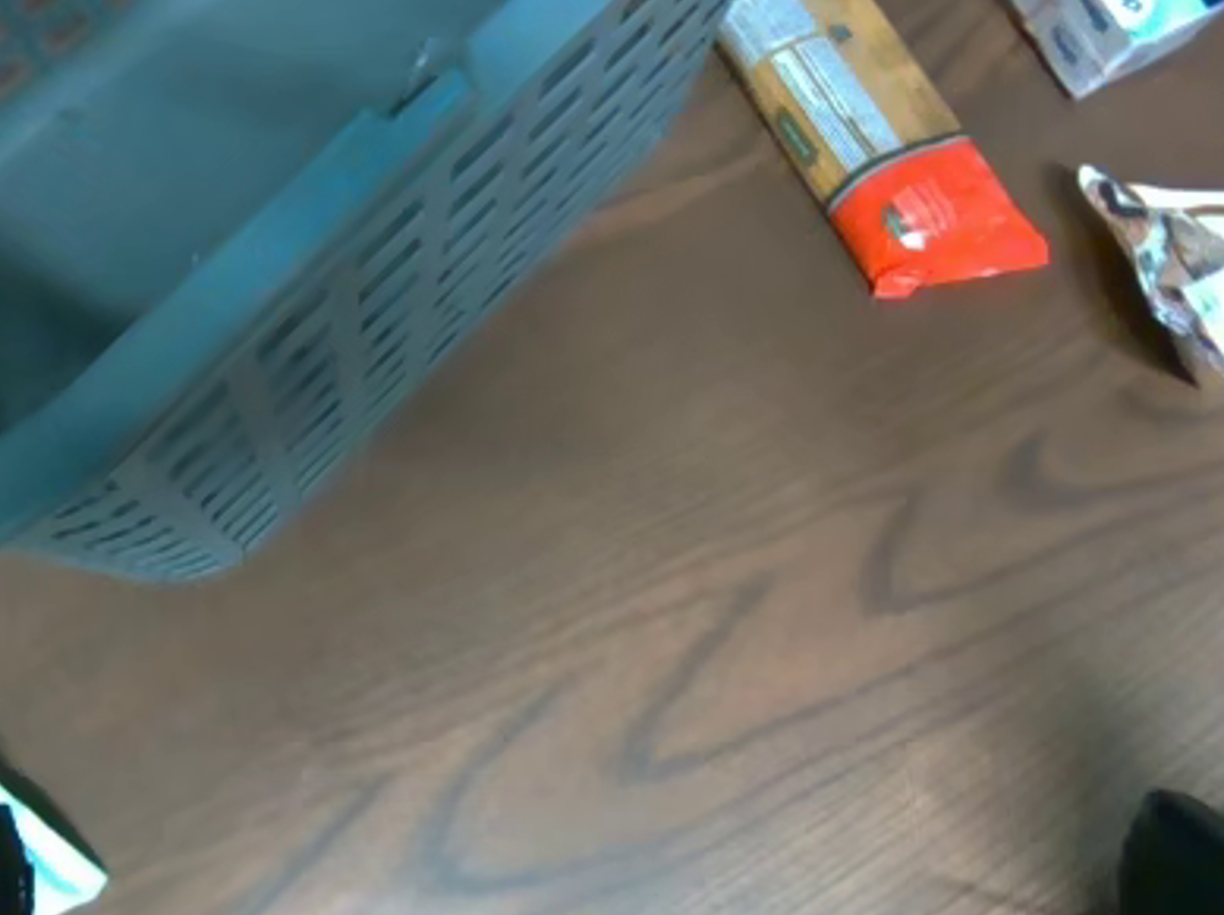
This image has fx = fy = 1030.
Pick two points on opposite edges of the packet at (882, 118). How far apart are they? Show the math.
Real size ≈ 8.3 cm
Edges: (800, 176), (931, 84)
Size in pixels = √((931 - 800)² + (176 - 84)²) = 160 px
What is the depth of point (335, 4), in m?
0.50
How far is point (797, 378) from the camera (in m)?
0.50
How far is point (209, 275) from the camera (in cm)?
18.8
